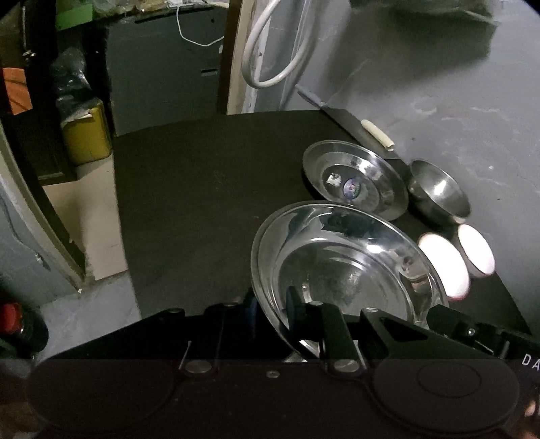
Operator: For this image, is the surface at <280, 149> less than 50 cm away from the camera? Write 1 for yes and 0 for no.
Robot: 1
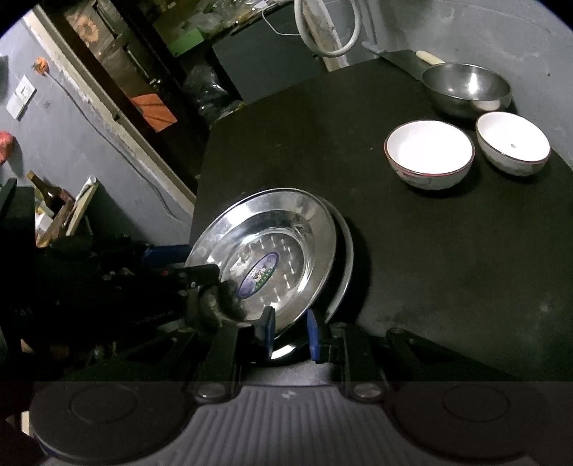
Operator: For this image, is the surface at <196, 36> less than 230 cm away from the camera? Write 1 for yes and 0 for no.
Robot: 1
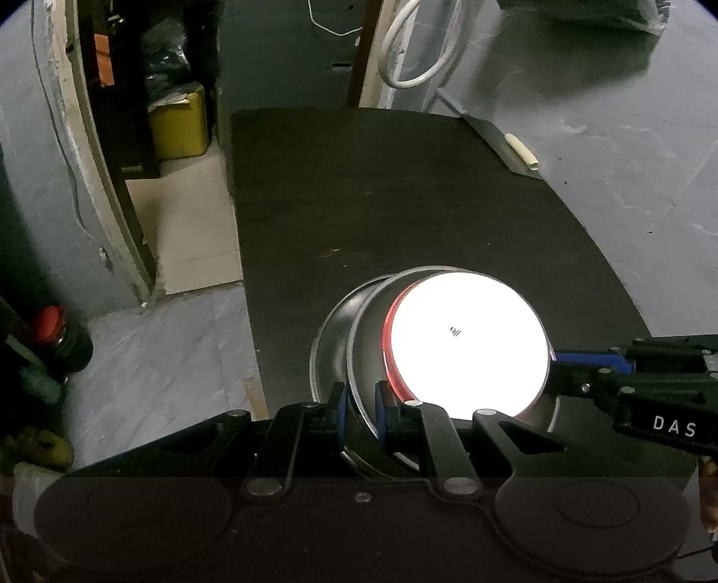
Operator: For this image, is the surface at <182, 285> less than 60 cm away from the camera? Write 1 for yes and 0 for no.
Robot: 0
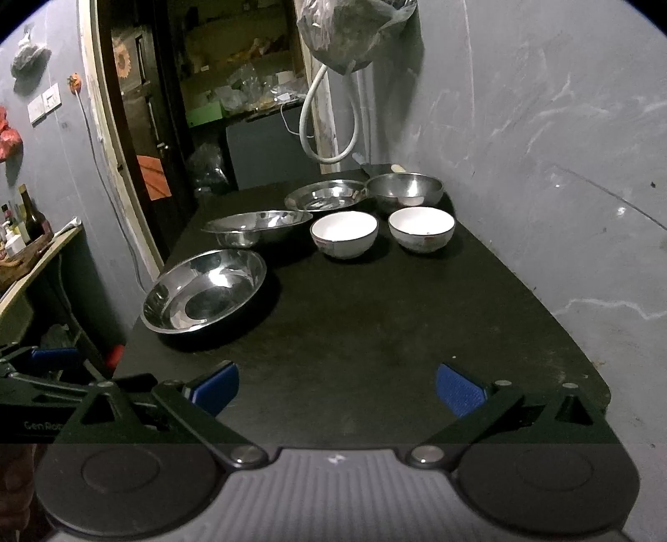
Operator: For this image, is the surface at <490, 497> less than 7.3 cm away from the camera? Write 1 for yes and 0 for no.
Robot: 1
